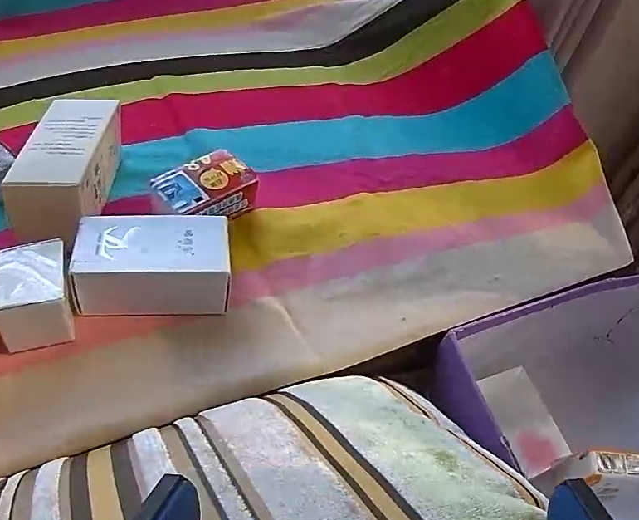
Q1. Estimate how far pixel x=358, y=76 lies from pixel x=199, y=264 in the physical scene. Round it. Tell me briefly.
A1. Roughly 36 cm in a straight line.

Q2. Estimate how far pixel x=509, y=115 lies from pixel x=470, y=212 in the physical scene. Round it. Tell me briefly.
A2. Roughly 17 cm in a straight line.

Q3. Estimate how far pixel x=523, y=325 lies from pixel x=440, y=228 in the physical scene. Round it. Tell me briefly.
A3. Roughly 9 cm in a straight line.

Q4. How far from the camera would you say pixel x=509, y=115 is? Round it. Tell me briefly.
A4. Approximately 49 cm.

